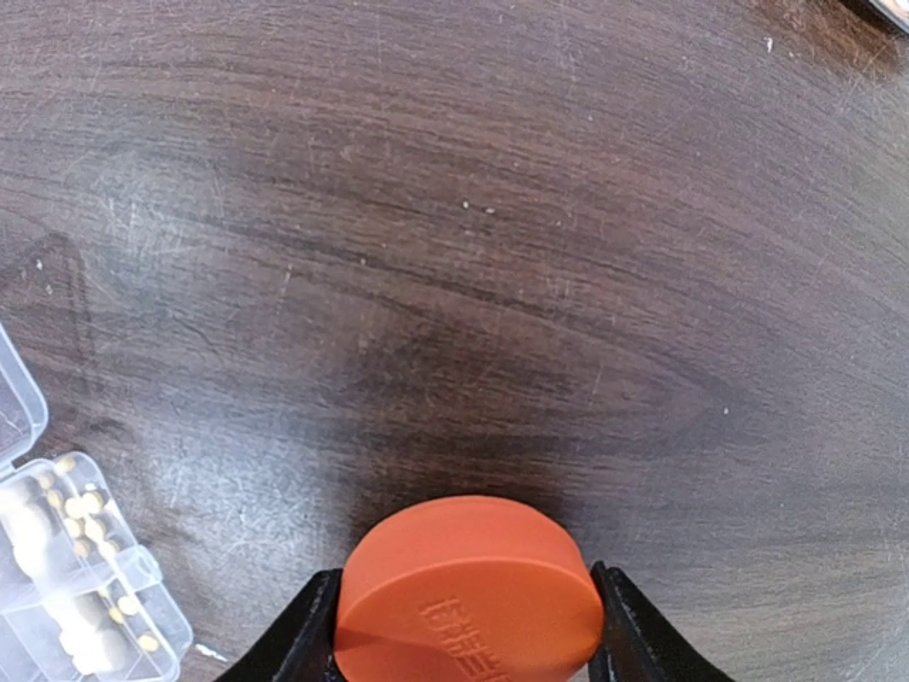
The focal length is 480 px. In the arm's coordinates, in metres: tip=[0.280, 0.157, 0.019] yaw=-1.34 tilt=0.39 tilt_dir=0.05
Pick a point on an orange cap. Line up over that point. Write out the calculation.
Orange cap: pixel (465, 588)
Where the gripper would land: (469, 595)
Error right in the image ≈ -0.003 m
Error up in the image ≈ 0.015 m
Image right, in the arm's axes = (cos(yaw), sin(yaw)) = (cos(-1.34), sin(-1.34)) = (0.229, -0.973)
Image up, in the arm's axes = (-sin(yaw), cos(yaw)) = (0.973, 0.229)
Move = error right * image right + error up * image up = -0.003 * (0.229, -0.973) + 0.015 * (0.973, 0.229) = (0.014, 0.006) m
Goal = tip + move = (0.280, 0.157) + (0.014, 0.006) = (0.294, 0.163) m
Distance to move = sqrt(0.014^2 + 0.006^2) = 0.015 m
Lined up before the move (within 0.02 m)? 0.015 < 0.02, so yes
